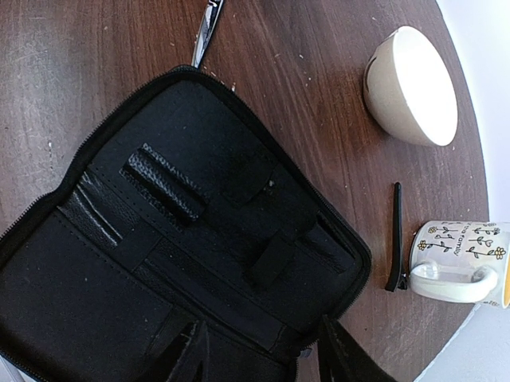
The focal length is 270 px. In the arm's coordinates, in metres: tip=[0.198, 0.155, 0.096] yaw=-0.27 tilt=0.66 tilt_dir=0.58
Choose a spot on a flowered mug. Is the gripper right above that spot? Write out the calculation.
Flowered mug: at (459, 258)
Where the gripper would land: (206, 282)
Offset right in the image ≈ 0.225 m
Offset up in the image ≈ -0.008 m, ignoring height (the point only appears above the landing spot because of the viewpoint)
Image right, in the arm's axes = (cos(yaw), sin(yaw)) = (cos(-0.27), sin(-0.27)) = (0.964, -0.267)
Image up, in the arm's axes = (-sin(yaw), cos(yaw)) = (0.267, 0.964)
Move = offset right × image right + offset up × image up = 0.225 × (0.964, -0.267) + (-0.008) × (0.267, 0.964) = (0.215, -0.068) m
Goal = tip + move = (0.198, 0.155) + (0.215, -0.068) = (0.413, 0.087) m
Distance to move = √(0.215² + (-0.068)²) = 0.225 m
Lined up (within 0.02 m)? 0.225 ≥ 0.02, so no
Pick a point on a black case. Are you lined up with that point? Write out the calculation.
Black case: at (183, 256)
Where the gripper would land: (206, 282)
Offset right in the image ≈ -0.014 m
Offset up in the image ≈ 0.018 m
Image right, in the arm's axes = (cos(yaw), sin(yaw)) = (cos(-0.27), sin(-0.27)) = (0.964, -0.267)
Image up, in the arm's axes = (-sin(yaw), cos(yaw)) = (0.267, 0.964)
Move = offset right × image right + offset up × image up = -0.014 × (0.964, -0.267) + 0.018 × (0.267, 0.964) = (-0.009, 0.021) m
Goal = tip + move = (0.198, 0.155) + (-0.009, 0.021) = (0.189, 0.176) m
Distance to move = √((-0.009)² + 0.021²) = 0.023 m
Lined up (within 0.02 m)? 0.023 ≥ 0.02, so no
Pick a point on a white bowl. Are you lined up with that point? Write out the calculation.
White bowl: at (408, 87)
Where the gripper would land: (206, 282)
Offset right in the image ≈ 0.141 m
Offset up in the image ≈ 0.139 m
Image right, in the arm's axes = (cos(yaw), sin(yaw)) = (cos(-0.27), sin(-0.27)) = (0.964, -0.267)
Image up, in the arm's axes = (-sin(yaw), cos(yaw)) = (0.267, 0.964)
Move = offset right × image right + offset up × image up = 0.141 × (0.964, -0.267) + 0.139 × (0.267, 0.964) = (0.173, 0.096) m
Goal = tip + move = (0.198, 0.155) + (0.173, 0.096) = (0.371, 0.251) m
Distance to move = √(0.173² + 0.096²) = 0.198 m
Lined up (within 0.02 m)? 0.198 ≥ 0.02, so no
